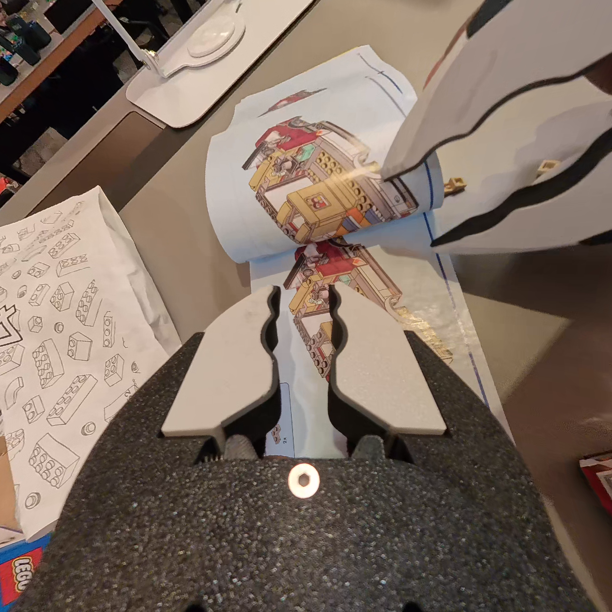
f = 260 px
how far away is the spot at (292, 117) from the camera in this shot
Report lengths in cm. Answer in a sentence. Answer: It's 16.1 cm away.
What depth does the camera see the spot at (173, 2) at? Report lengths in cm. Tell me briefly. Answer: Looks like 132.2 cm.
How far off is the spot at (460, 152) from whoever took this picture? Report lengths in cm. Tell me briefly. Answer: 17.2 cm.
